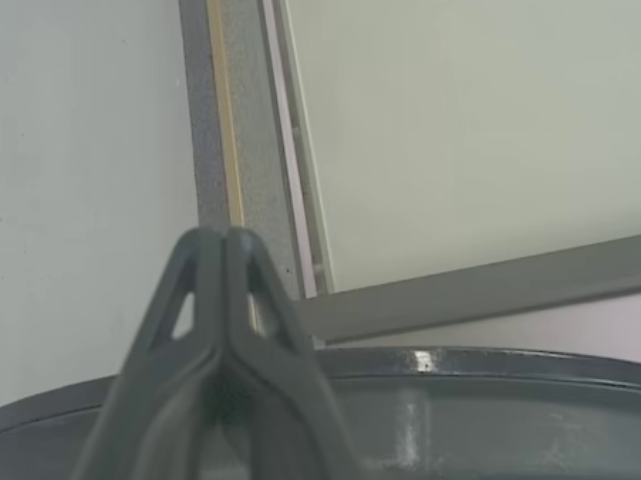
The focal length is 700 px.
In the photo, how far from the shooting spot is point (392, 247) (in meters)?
1.516

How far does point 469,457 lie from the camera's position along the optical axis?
26.2 centimetres

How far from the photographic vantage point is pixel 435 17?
1.570 meters

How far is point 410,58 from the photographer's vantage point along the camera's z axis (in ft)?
5.165

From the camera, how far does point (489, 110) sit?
1.497 m

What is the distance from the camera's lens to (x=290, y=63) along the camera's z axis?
1.656 metres

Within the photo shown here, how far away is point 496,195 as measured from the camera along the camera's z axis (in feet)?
4.793

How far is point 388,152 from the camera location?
5.112 ft
